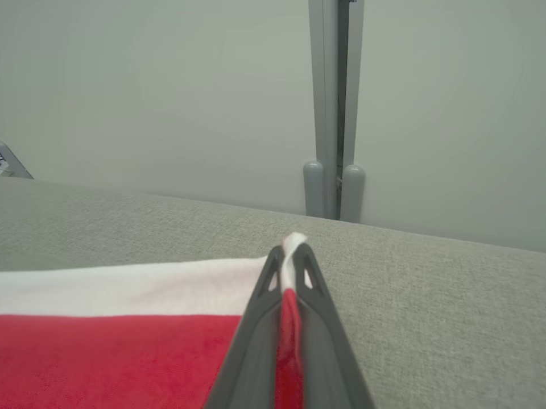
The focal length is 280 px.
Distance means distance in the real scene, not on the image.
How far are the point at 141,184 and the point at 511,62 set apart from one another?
77.4cm

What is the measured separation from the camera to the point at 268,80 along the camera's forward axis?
45.9 centimetres

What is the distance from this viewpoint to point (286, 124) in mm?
496

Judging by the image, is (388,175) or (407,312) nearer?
(407,312)

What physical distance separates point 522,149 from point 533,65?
111 millimetres

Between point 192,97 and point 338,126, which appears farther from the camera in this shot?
point 192,97

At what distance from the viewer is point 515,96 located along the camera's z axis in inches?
13.38

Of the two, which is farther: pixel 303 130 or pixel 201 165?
pixel 201 165

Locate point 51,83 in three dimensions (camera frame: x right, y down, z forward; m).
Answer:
(-0.492, -0.268, 0.652)

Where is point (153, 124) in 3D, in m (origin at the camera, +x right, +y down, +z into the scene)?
(-0.250, -0.166, 0.613)

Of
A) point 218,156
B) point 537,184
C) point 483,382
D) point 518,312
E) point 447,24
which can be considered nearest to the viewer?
point 483,382

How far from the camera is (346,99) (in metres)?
0.43

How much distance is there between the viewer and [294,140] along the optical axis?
0.51 meters

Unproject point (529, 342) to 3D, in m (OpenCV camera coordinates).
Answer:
(0.117, 0.063, 0.115)

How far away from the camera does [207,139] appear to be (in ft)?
1.91

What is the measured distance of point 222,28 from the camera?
438mm

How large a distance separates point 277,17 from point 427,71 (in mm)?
212

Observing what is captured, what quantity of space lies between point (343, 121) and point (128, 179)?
592mm

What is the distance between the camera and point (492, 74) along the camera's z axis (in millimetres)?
337

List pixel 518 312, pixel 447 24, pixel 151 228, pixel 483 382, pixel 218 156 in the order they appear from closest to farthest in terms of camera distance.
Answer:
pixel 483 382
pixel 518 312
pixel 151 228
pixel 447 24
pixel 218 156

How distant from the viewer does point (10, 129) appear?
829mm

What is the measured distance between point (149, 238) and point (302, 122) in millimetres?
336

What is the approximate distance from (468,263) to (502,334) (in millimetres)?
53
